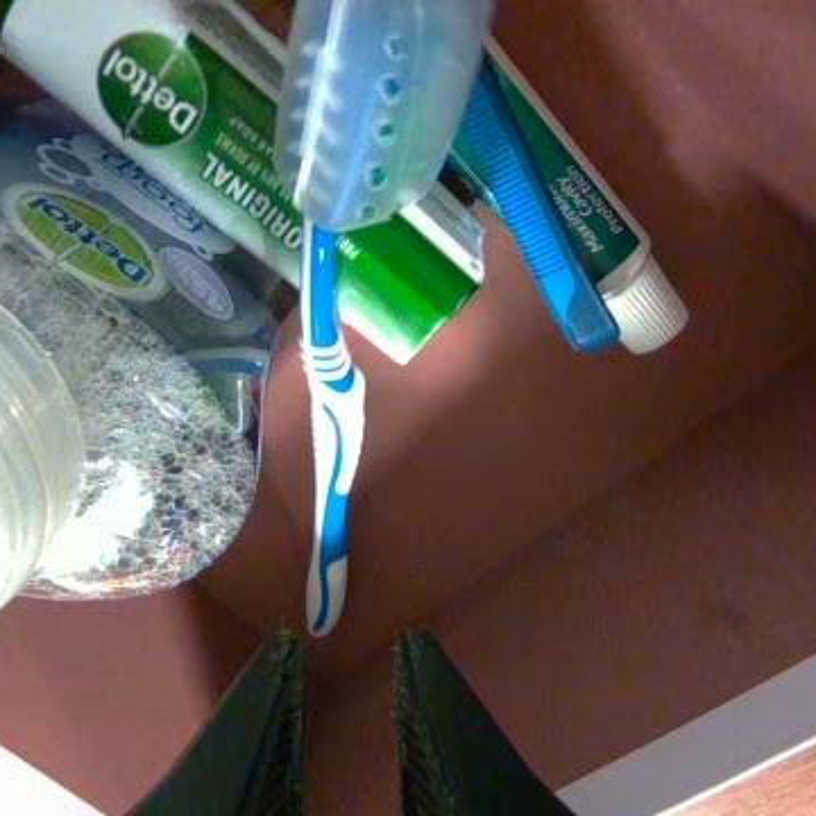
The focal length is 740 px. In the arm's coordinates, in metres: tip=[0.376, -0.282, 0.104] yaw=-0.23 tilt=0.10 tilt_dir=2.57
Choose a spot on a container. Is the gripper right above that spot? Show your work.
Container: at (694, 431)
Going straight down, the gripper lands at: (392, 367)
Gap right in the picture: about 0.081 m
Gap up in the picture: about -0.014 m
Picture right, in the arm's axes = (cos(yaw), sin(yaw)) = (cos(-0.23), sin(-0.23)) = (0.974, -0.228)
Picture up, in the arm's axes = (-sin(yaw), cos(yaw)) = (0.228, 0.974)
Move = gap right * picture right + gap up * picture up = 0.081 * (0.974, -0.228) + (-0.014) * (0.228, 0.974) = (0.076, -0.032) m
New position = tip + move = (0.376, -0.282) + (0.076, -0.032) = (0.452, -0.314) m
Length of the move = sqrt(0.076^2 + (-0.032)^2) = 0.082 m
Lined up (within 0.02 m)? 0.082 >= 0.02, so no
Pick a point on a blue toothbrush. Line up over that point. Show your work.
Blue toothbrush: at (336, 431)
Going straight down, the gripper lands at: (392, 367)
Gap right in the picture: about -0.009 m
Gap up in the picture: about 0.004 m
Picture right, in the arm's axes = (cos(yaw), sin(yaw)) = (cos(-0.23), sin(-0.23)) = (0.974, -0.228)
Picture up, in the arm's axes = (-sin(yaw), cos(yaw)) = (0.228, 0.974)
Move = gap right * picture right + gap up * picture up = -0.009 * (0.974, -0.228) + 0.004 * (0.228, 0.974) = (-0.008, 0.006) m
New position = tip + move = (0.376, -0.282) + (-0.008, 0.006) = (0.368, -0.276) m
Length of the move = sqrt((-0.008)^2 + 0.006^2) = 0.010 m
Lined up before moving (within 0.02 m)? 0.010 < 0.02, so yes
